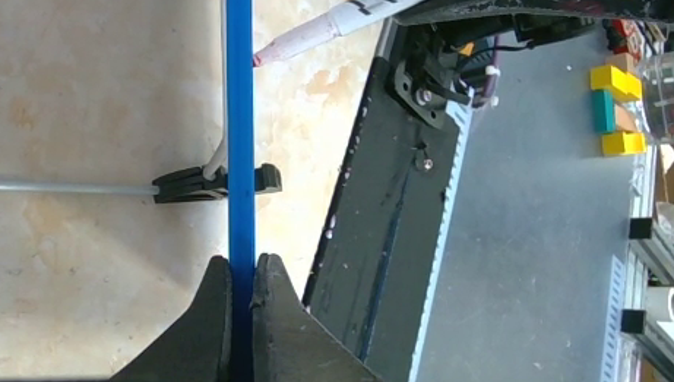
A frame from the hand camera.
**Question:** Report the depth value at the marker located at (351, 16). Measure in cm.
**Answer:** ~20.3 centimetres

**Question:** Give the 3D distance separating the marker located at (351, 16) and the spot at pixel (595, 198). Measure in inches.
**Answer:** ~26.4 inches

